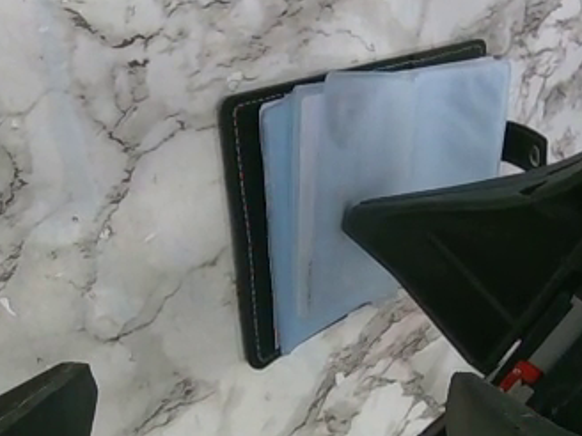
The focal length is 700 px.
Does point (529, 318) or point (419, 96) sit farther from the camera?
That's point (419, 96).
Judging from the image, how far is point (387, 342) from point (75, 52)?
Roughly 20.7 cm in a straight line.
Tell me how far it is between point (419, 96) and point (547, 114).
They're about 14.2 cm apart.
